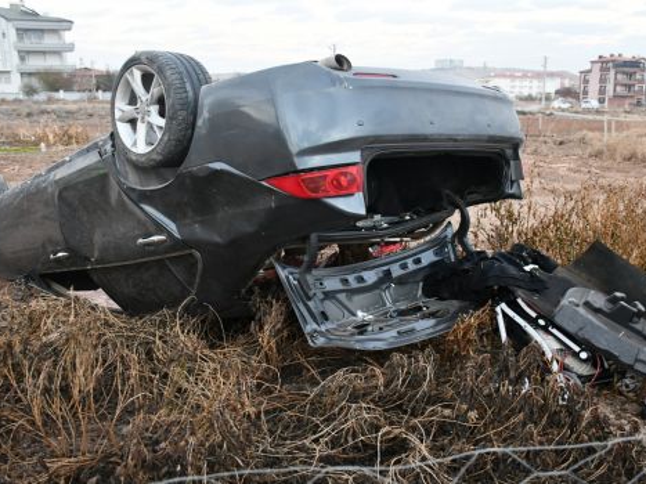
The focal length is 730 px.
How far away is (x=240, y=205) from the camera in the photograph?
3301 millimetres

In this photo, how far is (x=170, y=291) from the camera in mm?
3910

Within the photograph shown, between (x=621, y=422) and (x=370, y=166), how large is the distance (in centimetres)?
181

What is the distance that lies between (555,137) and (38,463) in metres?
25.8

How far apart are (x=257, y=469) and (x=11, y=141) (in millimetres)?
20621

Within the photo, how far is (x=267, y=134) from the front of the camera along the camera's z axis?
3.12 metres

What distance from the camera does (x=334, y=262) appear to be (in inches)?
183

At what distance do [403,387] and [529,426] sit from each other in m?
0.60

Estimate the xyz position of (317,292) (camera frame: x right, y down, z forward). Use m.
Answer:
(-0.03, 0.25, 3.68)

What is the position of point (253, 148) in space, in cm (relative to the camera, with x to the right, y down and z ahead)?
(-30, -40, 317)

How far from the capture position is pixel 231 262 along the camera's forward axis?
3.50 m

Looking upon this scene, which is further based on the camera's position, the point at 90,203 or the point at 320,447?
the point at 90,203

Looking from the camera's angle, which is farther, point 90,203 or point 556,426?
point 90,203

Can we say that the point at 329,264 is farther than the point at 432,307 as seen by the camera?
Yes

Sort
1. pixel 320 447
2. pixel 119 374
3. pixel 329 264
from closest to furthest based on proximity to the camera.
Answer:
pixel 320 447, pixel 119 374, pixel 329 264

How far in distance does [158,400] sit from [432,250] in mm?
1763

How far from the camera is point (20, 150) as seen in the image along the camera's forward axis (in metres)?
18.6

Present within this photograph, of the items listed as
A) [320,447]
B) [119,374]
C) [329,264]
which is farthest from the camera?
[329,264]

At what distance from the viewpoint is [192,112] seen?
341cm

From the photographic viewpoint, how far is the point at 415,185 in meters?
4.17

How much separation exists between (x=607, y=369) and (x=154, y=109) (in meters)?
2.57

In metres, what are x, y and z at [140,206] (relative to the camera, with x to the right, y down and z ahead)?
(-0.93, -0.18, 3.77)

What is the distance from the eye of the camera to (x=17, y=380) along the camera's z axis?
354 centimetres
